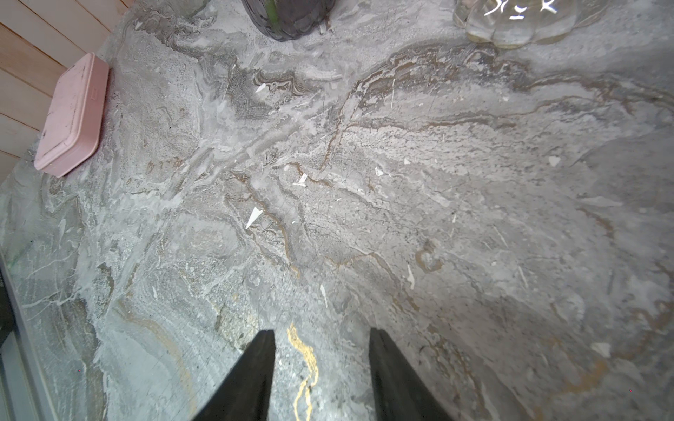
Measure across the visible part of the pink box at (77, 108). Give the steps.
True size ≈ 20.2 cm
Edge pixels: (58, 176), (94, 54)
Size in the image = √((94 − 58)² + (176 − 54)²) = 127 px
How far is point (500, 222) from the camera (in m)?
0.131
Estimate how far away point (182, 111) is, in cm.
28.9
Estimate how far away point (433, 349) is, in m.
0.124
